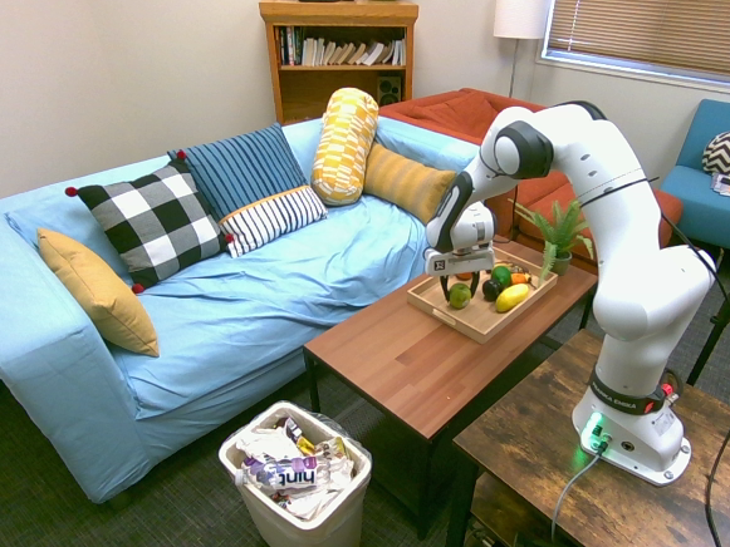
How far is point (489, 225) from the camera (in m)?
1.24
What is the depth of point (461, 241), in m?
1.22
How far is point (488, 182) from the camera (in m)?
1.06
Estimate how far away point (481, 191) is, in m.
1.08
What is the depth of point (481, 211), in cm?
124.6
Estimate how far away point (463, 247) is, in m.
1.24
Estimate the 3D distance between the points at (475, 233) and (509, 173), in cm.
22.8
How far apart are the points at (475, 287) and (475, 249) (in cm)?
14.5
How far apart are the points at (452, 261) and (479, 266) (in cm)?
8.0
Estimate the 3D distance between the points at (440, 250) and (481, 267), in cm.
23.7
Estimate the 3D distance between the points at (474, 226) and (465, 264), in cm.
20.3
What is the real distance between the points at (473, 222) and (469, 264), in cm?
20.8
